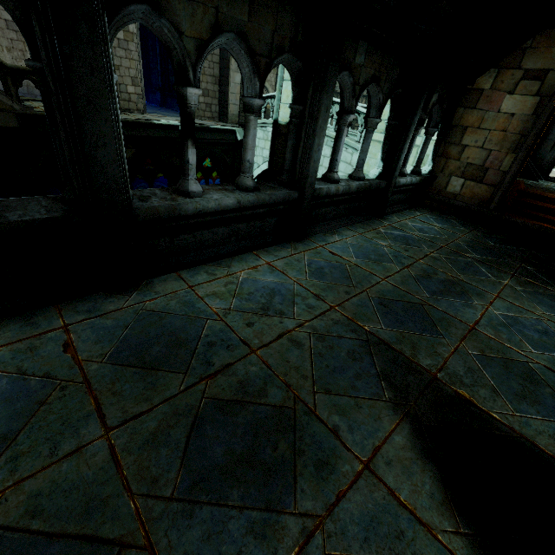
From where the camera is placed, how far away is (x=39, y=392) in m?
2.22

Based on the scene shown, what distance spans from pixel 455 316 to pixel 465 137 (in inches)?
280

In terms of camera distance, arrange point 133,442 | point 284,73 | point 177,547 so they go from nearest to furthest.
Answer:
point 177,547 < point 133,442 < point 284,73

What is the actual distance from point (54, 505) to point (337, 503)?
69.4 inches

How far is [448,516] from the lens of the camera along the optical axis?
189 cm

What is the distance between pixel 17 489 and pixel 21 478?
6 cm

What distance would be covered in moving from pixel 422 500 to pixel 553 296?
5066mm

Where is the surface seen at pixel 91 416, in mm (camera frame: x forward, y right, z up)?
(2119, -1420, -1063)

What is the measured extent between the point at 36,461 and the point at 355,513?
2.13 m

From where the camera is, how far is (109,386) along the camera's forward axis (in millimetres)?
2348

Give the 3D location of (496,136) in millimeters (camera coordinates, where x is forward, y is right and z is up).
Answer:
(7758, 6121, 3940)

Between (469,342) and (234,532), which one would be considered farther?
(469,342)

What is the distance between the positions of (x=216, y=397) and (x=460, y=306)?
12.5ft

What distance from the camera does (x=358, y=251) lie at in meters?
5.43

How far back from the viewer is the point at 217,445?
207 centimetres

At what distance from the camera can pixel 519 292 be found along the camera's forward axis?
4.87 m

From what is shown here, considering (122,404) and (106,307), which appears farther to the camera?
(106,307)

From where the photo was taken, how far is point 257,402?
241cm

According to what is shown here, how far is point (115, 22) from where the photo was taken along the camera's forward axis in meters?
2.53

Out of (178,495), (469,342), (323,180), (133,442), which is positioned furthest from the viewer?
(323,180)

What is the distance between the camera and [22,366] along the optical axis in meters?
2.39

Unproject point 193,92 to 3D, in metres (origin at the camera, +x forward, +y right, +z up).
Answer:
(3.17, -0.96, 2.11)

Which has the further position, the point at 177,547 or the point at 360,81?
the point at 360,81
